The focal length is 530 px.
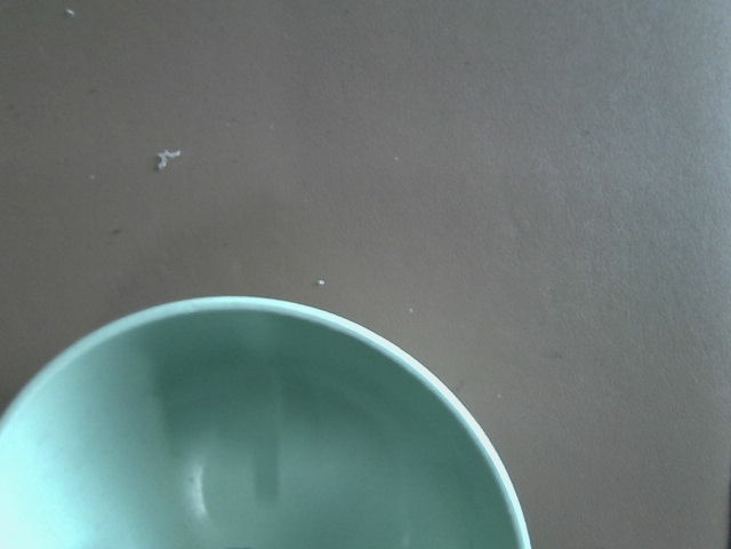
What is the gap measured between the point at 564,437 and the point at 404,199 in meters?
0.094

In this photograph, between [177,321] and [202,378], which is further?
[202,378]

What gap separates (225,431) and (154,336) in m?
0.051

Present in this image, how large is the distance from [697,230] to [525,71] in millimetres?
74

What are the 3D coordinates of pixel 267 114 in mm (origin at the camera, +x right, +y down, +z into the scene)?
(-33, -52, 175)

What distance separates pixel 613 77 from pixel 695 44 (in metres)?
0.027

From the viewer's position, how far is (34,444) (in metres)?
0.131

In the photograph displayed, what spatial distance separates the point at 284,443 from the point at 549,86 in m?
0.142

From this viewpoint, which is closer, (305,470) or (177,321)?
(177,321)

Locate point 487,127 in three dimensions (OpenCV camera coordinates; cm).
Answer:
(3.9, -4.7, 17.1)

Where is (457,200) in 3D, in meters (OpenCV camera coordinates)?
(0.029, -0.023, 0.172)

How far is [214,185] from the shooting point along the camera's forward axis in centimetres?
17.7

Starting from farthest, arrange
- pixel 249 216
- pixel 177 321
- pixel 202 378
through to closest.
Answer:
pixel 249 216, pixel 202 378, pixel 177 321

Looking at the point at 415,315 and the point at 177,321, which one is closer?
the point at 177,321

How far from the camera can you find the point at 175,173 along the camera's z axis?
17.8 centimetres

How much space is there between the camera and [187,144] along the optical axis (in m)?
0.177

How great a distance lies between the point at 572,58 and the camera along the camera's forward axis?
169mm

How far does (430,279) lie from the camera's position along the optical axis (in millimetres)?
174

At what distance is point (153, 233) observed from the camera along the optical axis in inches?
7.04

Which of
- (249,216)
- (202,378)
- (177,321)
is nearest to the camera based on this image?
(177,321)

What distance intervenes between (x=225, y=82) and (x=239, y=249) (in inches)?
2.19

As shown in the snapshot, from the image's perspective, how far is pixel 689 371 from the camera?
0.556ft

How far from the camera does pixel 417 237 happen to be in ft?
0.569
